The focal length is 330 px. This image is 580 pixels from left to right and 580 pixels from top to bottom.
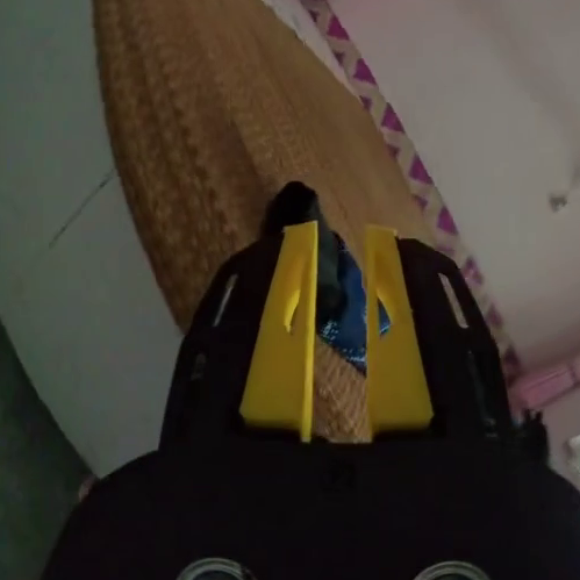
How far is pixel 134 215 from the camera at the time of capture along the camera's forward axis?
0.199m

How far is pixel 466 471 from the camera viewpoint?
0.163 ft

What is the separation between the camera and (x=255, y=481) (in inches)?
2.15

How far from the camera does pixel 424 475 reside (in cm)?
5.1

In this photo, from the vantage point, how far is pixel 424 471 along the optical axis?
5.1cm

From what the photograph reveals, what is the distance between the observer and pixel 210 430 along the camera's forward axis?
0.067 meters

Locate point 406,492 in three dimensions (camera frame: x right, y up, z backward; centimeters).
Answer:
(1.8, -3.6, -4.9)

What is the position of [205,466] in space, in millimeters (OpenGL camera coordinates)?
(-17, -34, -58)

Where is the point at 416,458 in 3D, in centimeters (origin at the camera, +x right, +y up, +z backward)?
(2.1, -3.2, -5.3)

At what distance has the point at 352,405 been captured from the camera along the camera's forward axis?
259 millimetres

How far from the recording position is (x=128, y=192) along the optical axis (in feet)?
0.652

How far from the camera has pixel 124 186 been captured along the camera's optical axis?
19.9 centimetres
